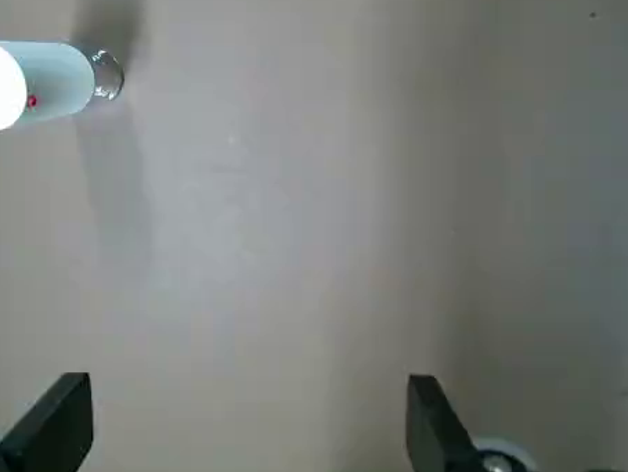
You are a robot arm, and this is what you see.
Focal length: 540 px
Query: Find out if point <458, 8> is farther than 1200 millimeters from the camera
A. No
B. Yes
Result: A
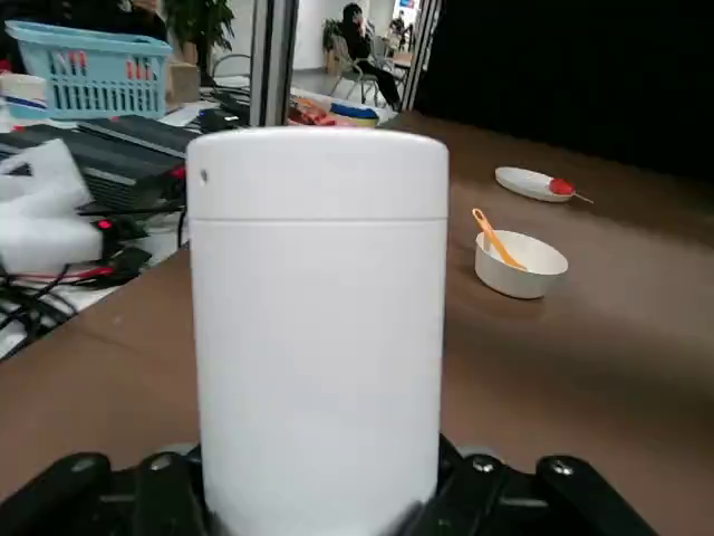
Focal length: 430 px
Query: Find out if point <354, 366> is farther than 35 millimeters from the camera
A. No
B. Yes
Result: B
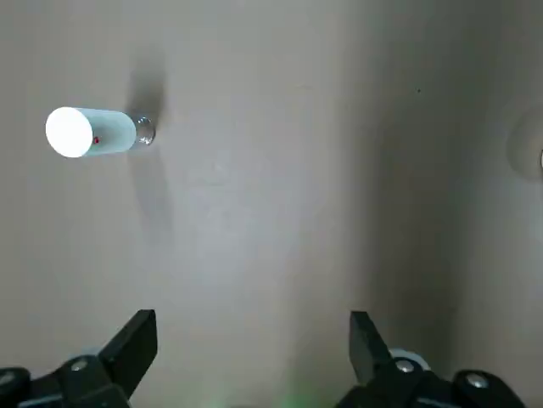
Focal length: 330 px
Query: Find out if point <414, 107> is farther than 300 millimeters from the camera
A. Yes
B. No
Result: A
